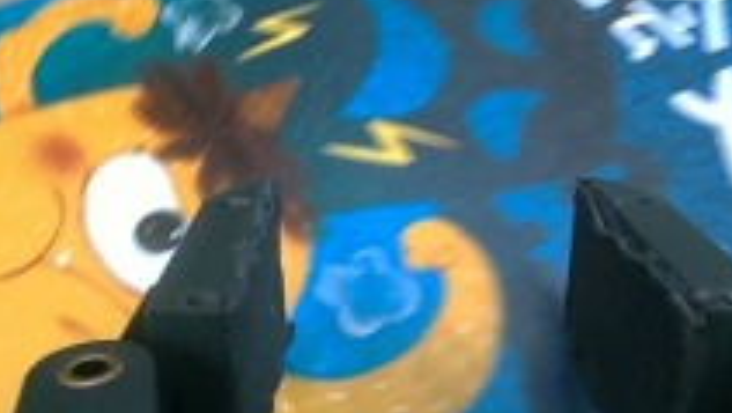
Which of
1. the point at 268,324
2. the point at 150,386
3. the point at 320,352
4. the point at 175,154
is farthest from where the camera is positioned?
the point at 175,154

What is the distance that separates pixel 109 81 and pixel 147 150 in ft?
0.07

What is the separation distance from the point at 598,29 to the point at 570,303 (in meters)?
0.06

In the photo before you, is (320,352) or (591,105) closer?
(320,352)

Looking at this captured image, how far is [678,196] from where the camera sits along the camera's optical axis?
0.12m

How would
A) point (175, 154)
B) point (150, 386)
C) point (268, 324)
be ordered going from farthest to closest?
point (175, 154), point (268, 324), point (150, 386)

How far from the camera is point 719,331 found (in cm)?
6.8

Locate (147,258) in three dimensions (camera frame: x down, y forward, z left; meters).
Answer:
(0.009, 0.124, 0.036)

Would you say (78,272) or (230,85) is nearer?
(78,272)

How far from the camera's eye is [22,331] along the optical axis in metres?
0.12

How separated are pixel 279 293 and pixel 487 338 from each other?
0.03m

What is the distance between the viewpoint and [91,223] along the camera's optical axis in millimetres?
128

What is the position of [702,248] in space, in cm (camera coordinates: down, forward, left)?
(0.4, 7.7, -3.5)

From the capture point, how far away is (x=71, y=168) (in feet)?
0.44

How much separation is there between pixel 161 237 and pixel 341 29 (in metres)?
0.06

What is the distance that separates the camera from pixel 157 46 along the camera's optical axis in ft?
0.49

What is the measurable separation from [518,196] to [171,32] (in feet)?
0.25

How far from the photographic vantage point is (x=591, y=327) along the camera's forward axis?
9.2 centimetres

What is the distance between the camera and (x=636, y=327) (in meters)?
0.08

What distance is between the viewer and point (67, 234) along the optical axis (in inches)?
5.01

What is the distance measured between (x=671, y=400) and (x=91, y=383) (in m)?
0.05

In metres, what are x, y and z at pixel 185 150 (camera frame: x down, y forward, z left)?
(-0.010, 0.136, 0.032)
